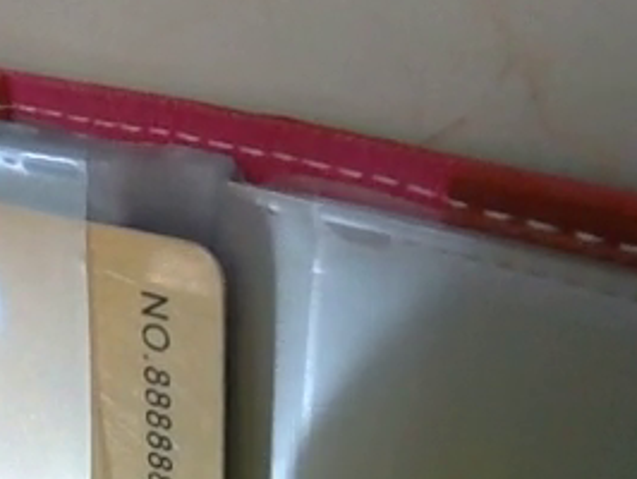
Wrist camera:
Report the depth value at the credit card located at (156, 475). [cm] Its depth is about 8.8 centimeters.
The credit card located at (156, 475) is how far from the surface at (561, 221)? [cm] Approximately 4.4 centimeters.
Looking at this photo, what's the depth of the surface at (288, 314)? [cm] Depth: 7.9 centimeters.
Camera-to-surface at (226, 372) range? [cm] Roughly 8.2 centimeters.
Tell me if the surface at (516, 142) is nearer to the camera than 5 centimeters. no
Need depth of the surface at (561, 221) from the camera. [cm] Somewhere near 6.9 centimeters.
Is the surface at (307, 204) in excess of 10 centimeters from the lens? no
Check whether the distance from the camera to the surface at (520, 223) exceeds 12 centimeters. no
